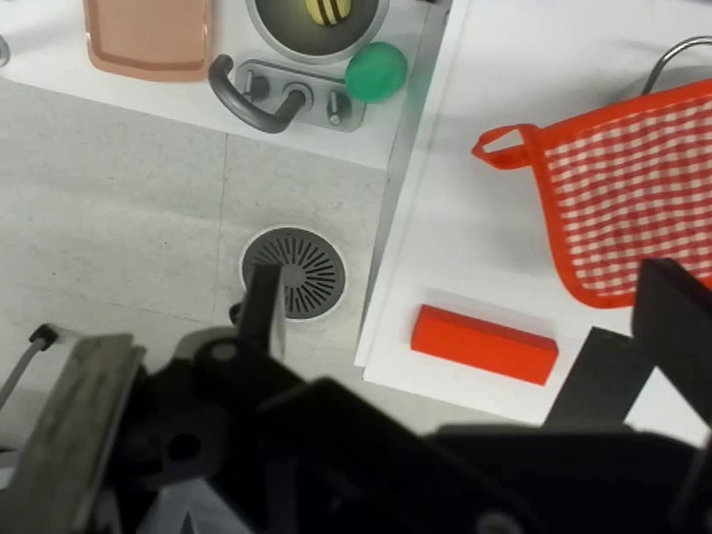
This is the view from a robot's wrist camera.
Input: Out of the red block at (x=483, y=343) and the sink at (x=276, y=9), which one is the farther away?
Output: sink
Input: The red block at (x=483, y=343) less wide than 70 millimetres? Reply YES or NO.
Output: YES.
